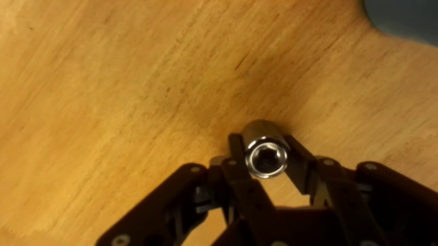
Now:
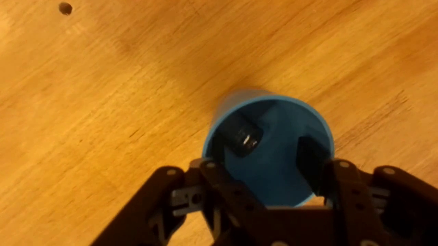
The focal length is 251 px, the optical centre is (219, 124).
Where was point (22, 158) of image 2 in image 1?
[97, 129]
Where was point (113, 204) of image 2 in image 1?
hidden
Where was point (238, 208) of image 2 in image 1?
on the gripper
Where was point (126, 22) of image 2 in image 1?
out of view
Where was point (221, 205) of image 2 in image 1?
on the gripper
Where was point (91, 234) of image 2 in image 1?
hidden
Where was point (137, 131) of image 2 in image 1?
[246, 57]
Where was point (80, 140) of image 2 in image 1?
[167, 89]
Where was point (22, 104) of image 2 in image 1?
[82, 50]
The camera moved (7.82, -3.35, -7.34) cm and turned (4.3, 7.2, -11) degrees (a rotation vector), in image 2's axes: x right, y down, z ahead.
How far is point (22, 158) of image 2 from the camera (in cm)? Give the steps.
Same point in image 1: (97, 129)
Lens distortion: small
Corrected for the turn = (97, 129) rotated by (-4.3, -7.2, 11) degrees = (55, 121)
Shift in y = 121 - 158 = -37 px
Pixels from centre = 121 - 124 = -3 px
Depth = (focal length * move down - pixels from centre * move ahead) / shift = (251 * (-3.35) - (-3) * (-7.34)) / (-37) = (-840.85 - 22.02) / (-37) = -862.87 / (-37) = 23.3 cm
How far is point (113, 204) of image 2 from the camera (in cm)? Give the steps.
Same point in image 1: hidden, so can't triangulate
Depth ~ 24.9 cm
